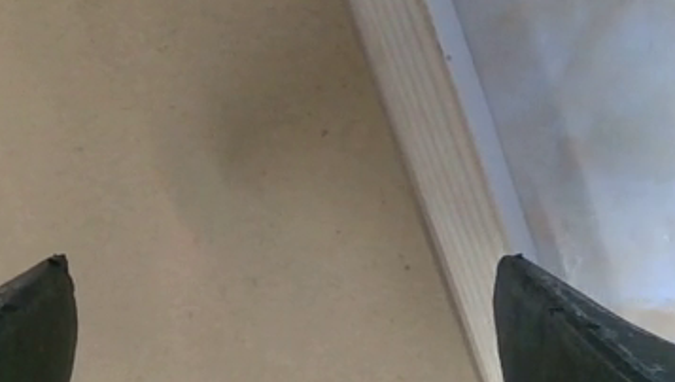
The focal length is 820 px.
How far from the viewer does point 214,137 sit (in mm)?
192

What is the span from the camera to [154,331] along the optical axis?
0.720 ft

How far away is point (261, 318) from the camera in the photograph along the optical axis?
0.207 meters

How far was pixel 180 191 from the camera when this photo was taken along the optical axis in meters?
0.201

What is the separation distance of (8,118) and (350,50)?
0.095 m

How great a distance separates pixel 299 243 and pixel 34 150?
7.5cm

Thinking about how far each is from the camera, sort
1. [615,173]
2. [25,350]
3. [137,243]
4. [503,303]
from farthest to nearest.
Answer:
[137,243], [615,173], [503,303], [25,350]

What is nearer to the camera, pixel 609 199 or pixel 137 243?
pixel 609 199

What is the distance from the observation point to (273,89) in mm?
184

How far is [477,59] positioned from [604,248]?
4.8 centimetres

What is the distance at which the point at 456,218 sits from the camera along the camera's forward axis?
0.596 feet

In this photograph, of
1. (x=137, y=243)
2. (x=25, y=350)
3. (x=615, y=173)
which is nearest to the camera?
(x=25, y=350)

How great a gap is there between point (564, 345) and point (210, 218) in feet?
0.359

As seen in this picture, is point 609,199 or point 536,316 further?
point 609,199

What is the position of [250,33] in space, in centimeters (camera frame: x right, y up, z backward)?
(-2.0, 3.5, -18.1)

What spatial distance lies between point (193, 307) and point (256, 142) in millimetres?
51

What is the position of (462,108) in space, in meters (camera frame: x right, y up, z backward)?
(0.026, 0.017, -0.170)

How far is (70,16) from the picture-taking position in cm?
19.3

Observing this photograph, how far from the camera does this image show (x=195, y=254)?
206 millimetres

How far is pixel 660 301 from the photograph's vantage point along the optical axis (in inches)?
6.90

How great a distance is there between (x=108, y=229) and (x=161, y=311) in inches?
1.01

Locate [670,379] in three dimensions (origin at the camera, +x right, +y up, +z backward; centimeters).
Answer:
(3.7, -2.1, -9.2)
